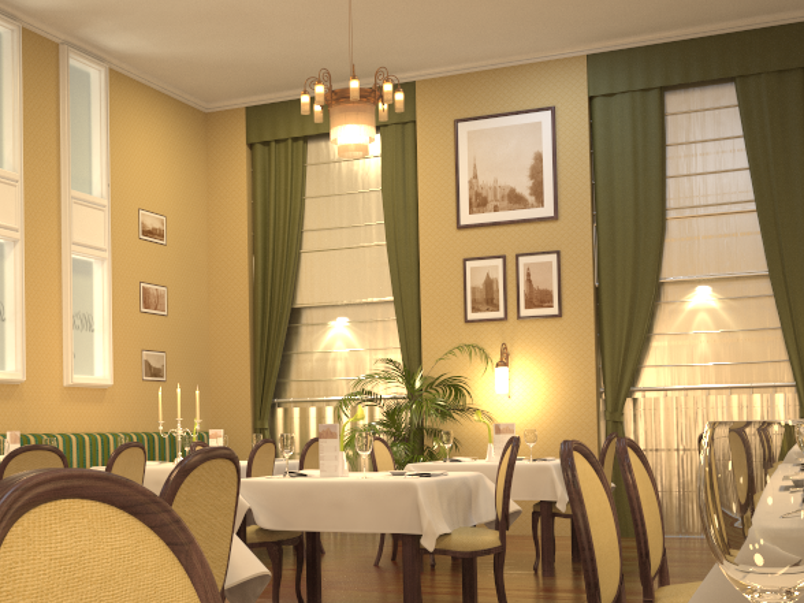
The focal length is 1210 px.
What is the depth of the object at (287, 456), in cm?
628.7
